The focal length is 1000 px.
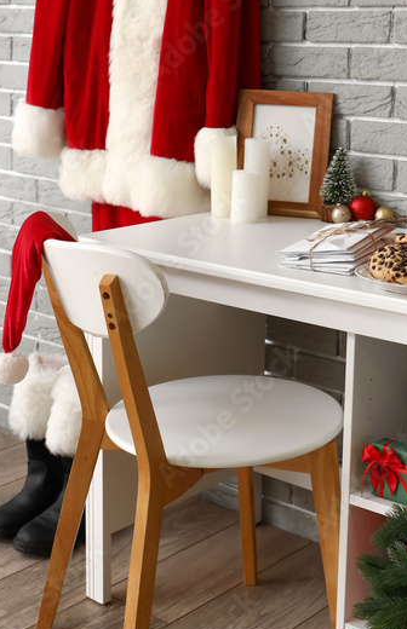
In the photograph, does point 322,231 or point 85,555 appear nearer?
point 322,231

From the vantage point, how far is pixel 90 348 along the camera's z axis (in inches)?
81.3

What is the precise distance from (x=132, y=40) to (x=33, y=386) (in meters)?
0.87

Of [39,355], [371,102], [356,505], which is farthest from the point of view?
[39,355]

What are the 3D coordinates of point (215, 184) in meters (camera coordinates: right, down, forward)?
(0.03, -0.29, 2.24)

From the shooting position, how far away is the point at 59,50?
2580mm

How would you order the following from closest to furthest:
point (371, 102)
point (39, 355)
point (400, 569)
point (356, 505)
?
point (400, 569) < point (356, 505) < point (371, 102) < point (39, 355)

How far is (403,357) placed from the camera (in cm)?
185

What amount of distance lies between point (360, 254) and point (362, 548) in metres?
0.55

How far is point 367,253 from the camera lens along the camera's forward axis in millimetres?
1788

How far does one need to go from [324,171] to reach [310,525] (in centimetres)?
87

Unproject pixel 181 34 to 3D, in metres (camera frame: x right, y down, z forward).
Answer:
(-0.05, -0.65, 2.30)

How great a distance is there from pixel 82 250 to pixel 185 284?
328mm

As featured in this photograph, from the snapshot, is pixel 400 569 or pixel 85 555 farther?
pixel 85 555

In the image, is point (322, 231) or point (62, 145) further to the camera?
point (62, 145)

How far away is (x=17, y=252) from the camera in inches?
71.4

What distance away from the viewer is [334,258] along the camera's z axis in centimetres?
175

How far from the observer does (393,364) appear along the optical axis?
5.99 ft

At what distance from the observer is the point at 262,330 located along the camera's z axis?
2435 millimetres

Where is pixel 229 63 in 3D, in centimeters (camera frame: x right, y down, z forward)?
(6, -57, 225)

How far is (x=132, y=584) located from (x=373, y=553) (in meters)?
0.48

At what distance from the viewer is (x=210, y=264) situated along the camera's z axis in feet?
5.97

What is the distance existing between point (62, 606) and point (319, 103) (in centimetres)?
123
